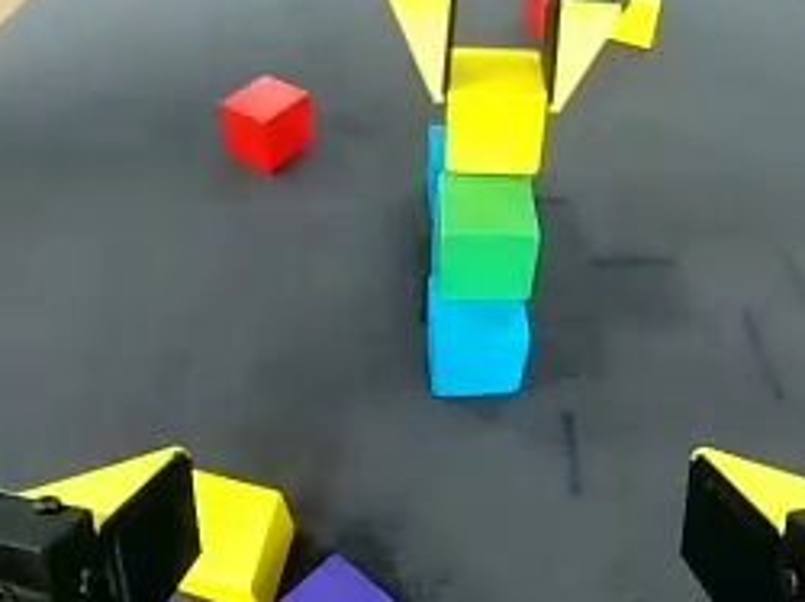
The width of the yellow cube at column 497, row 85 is 2.9 centimetres.
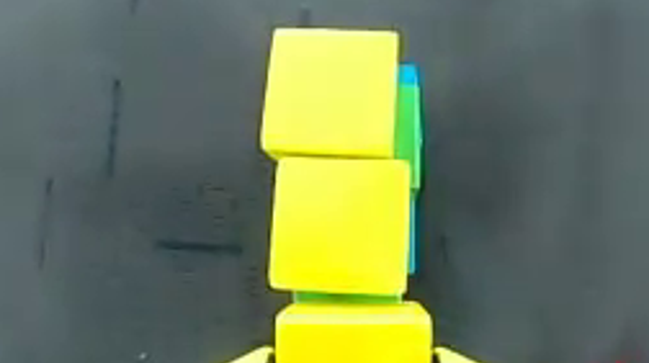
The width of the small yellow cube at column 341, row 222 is 3.0 centimetres.
